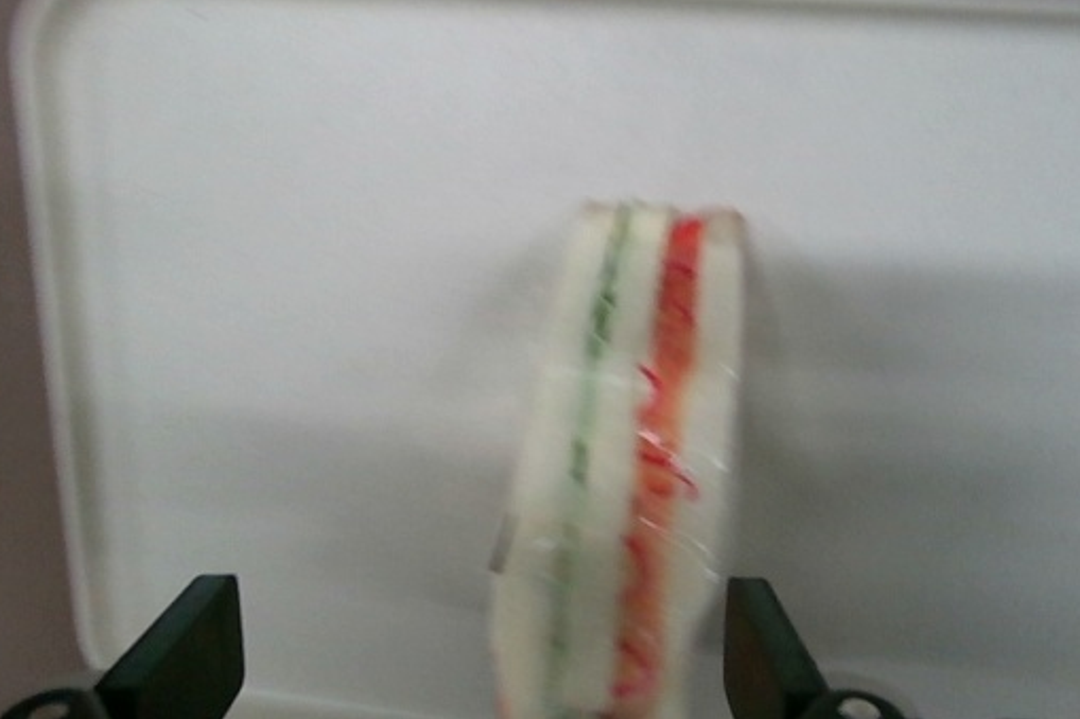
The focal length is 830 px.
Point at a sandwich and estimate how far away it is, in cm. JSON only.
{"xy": [626, 484], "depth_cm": 18.7}
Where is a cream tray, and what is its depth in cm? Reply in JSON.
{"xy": [291, 230], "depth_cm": 26.1}
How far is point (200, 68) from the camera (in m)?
0.252
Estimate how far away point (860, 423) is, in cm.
25.3
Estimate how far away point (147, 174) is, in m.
0.263
